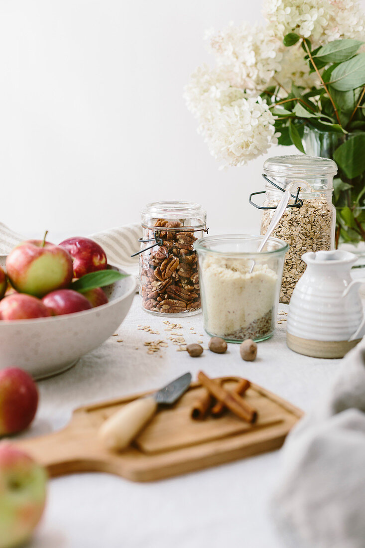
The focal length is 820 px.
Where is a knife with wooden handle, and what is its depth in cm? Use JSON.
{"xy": [139, 414], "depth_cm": 73.2}
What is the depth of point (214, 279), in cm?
95.1
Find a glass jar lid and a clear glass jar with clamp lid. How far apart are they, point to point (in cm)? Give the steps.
Glass jar lid: pixel (300, 166), depth ~ 105.6 cm
Clear glass jar with clamp lid: pixel (300, 212), depth ~ 105.5 cm
Gap across the image ~ 6.0 cm
Depth gap = 105.6 - 105.5 = 0.1 cm
Distance = sqrt(gap across the image**2 + depth gap**2) = sqrt(6.0**2 + 0.1**2) = 6.0 cm
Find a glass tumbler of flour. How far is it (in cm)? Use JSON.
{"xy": [239, 285], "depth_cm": 94.2}
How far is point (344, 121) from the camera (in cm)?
111.8
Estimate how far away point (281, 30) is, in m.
1.079
